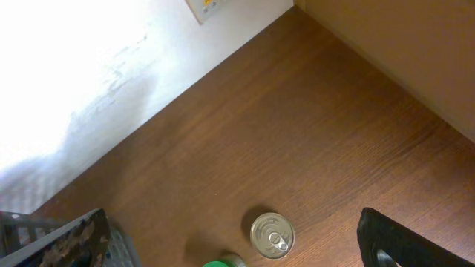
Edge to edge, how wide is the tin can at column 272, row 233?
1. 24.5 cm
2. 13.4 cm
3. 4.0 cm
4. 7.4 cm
4.

